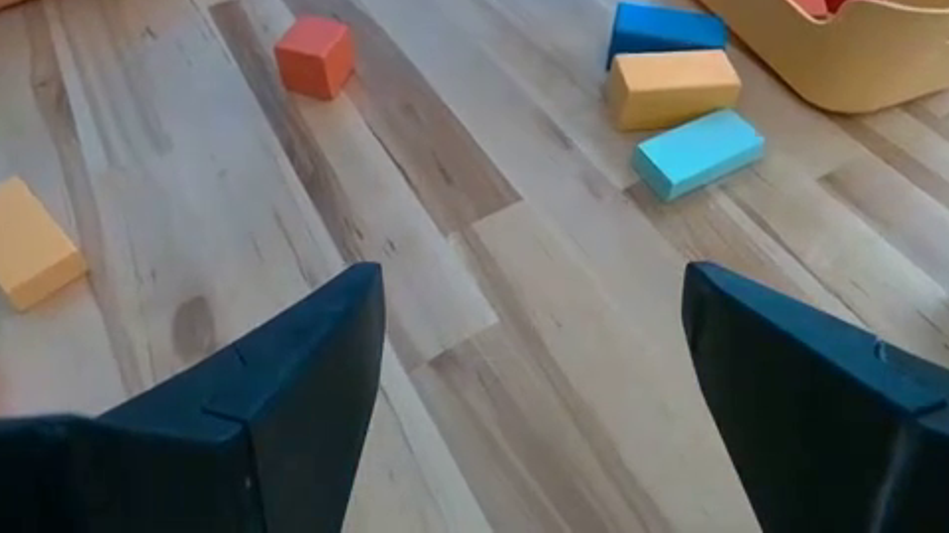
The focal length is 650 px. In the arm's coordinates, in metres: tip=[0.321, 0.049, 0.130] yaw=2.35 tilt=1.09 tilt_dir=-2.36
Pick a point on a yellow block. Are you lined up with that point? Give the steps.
Yellow block: pixel (30, 256)
Going straight down, the gripper lands at: (514, 517)
Gap right in the image ≈ -0.196 m
Gap up in the image ≈ 0.091 m
Image right, in the arm's axes = (cos(yaw), sin(yaw)) = (cos(2.35), sin(2.35)) = (-0.703, 0.711)
Image up, in the arm's axes = (-sin(yaw), cos(yaw)) = (-0.711, -0.703)
Move = gap right × image right + gap up × image up = -0.196 × (-0.703, 0.711) + 0.091 × (-0.711, -0.703) = (0.073, -0.203) m
Target = tip + move = (0.321, 0.049) + (0.073, -0.203) = (0.394, -0.154) m
Length of the move = √(0.073² + (-0.203)²) = 0.216 m
Lined up (within 0.02 m)? 0.216 ≥ 0.02, so no
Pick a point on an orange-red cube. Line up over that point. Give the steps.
Orange-red cube: pixel (317, 46)
Going straight down, the gripper lands at: (514, 517)
Gap right in the image ≈ -0.096 m
Gap up in the image ≈ 0.213 m
Image right, in the arm's axes = (cos(yaw), sin(yaw)) = (cos(2.35), sin(2.35)) = (-0.703, 0.711)
Image up, in the arm's axes = (-sin(yaw), cos(yaw)) = (-0.711, -0.703)
Move = gap right × image right + gap up × image up = -0.096 × (-0.703, 0.711) + 0.213 × (-0.711, -0.703) = (-0.084, -0.218) m
Target = tip + move = (0.321, 0.049) + (-0.084, -0.218) = (0.237, -0.169) m
Length of the move = √((-0.084)² + (-0.218)²) = 0.234 m
Already lined up (within 0.02 m)? 0.234 ≥ 0.02, so no
